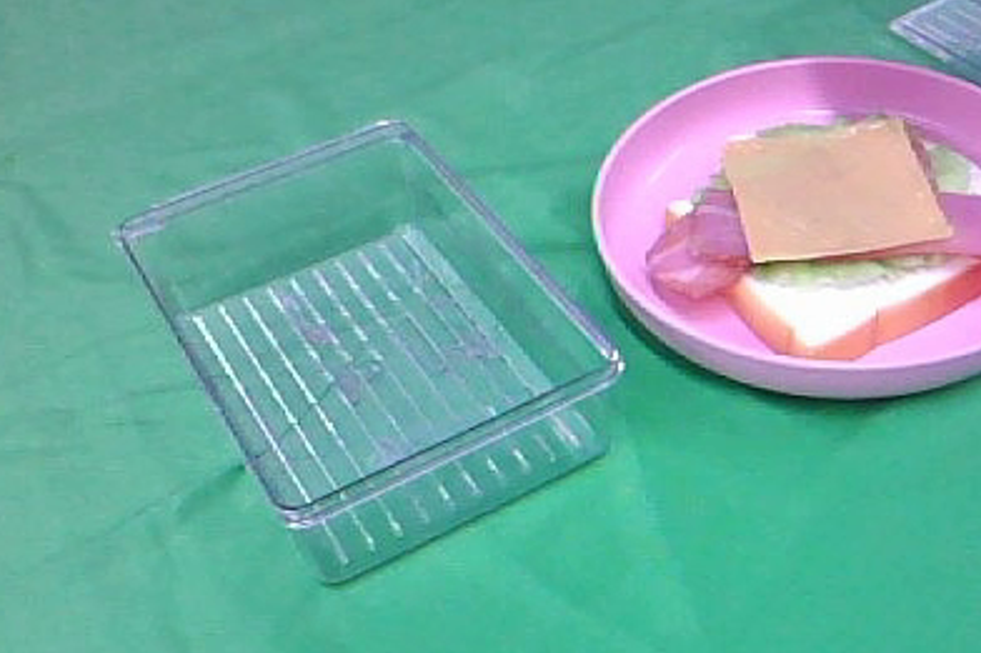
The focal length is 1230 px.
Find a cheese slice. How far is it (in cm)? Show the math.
Pixel: (819, 191)
Edges: (735, 203), (926, 178)
Apparent size = sqrt((926 - 735)**2 + (203 - 178)**2) = 193 px
Actual size ~ 8.1 cm
Distance = focal length * actual size / apparent size = 1230 * 8.1 / 193 = 51.6 cm
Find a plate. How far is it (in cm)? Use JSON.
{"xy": [664, 158], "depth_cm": 57.2}
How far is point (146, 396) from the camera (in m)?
0.51
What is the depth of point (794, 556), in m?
0.44
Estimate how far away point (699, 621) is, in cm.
42.6
